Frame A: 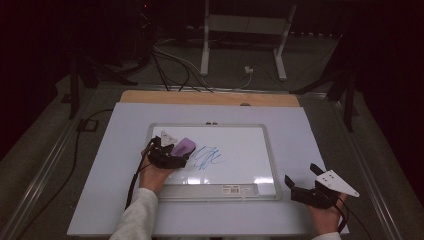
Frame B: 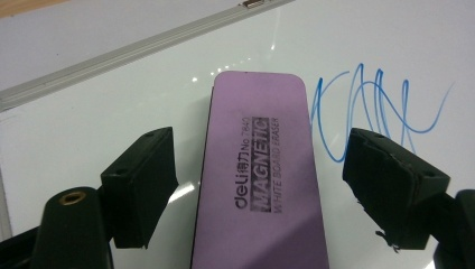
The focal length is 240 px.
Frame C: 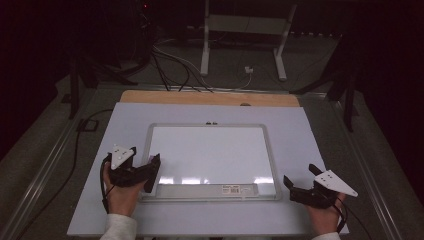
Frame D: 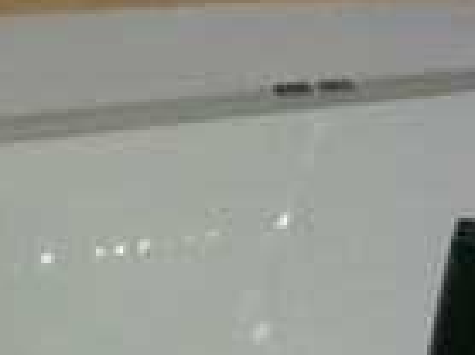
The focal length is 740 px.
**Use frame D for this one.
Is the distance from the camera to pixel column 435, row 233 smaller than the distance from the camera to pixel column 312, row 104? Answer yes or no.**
Yes

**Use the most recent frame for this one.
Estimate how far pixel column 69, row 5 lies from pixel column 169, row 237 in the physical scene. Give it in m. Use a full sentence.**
Measured in 3D, the distance from pixel column 169, row 237 to pixel column 69, row 5 is 0.229 m.

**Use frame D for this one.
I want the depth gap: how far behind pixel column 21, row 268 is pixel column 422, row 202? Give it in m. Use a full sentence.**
Behind pixel column 21, row 268, at a greater camera distance, sits pixel column 422, row 202, by 0.088 m.

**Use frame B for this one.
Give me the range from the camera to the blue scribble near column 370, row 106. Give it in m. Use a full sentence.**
By my estimate, the blue scribble near column 370, row 106 is 0.164 m from the camera.

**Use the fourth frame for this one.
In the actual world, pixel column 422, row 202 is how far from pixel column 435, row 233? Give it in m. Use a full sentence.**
The 3D distance between pixel column 422, row 202 and pixel column 435, row 233 comes to 0.018 m.

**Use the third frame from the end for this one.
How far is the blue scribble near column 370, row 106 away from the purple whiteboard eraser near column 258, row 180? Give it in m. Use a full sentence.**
The 3D distance between the blue scribble near column 370, row 106 and the purple whiteboard eraser near column 258, row 180 comes to 0.110 m.

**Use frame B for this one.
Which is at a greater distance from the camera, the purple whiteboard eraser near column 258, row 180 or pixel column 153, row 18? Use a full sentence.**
Seen from the camera, of the purple whiteboard eraser near column 258, row 180 and pixel column 153, row 18 the further one is pixel column 153, row 18.

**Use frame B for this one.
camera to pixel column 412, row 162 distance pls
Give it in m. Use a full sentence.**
The camera is separated from pixel column 412, row 162 by 0.070 m.

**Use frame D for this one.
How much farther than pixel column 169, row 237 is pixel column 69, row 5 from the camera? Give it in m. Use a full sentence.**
Along the optical axis, pixel column 69, row 5 is offset behind pixel column 169, row 237 by 0.173 m.

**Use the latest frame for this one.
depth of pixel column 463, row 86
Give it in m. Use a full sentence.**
The range from the camera to pixel column 463, row 86 is 0.426 m.

